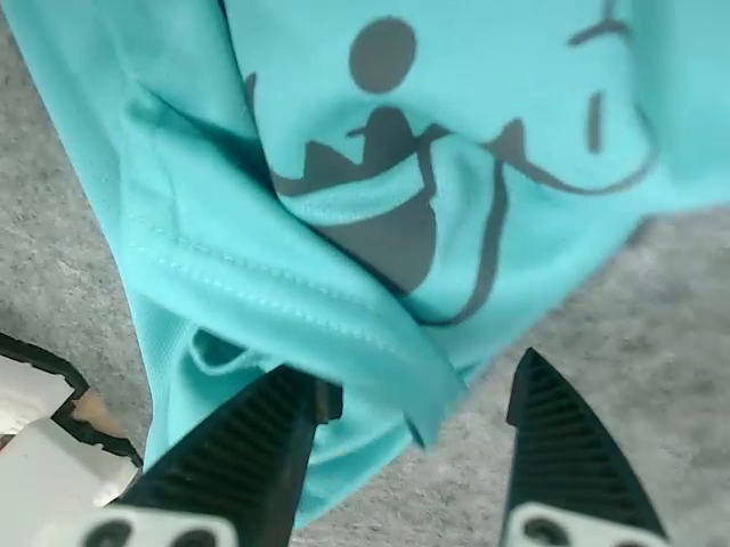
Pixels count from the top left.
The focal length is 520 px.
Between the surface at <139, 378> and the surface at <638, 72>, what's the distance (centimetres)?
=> 19.8
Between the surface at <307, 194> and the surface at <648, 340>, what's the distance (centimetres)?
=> 10.7
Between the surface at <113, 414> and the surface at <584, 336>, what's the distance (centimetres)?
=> 19.5
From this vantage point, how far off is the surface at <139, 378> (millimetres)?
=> 210
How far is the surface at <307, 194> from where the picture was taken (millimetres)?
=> 121
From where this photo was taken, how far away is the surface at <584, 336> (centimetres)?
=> 15.4
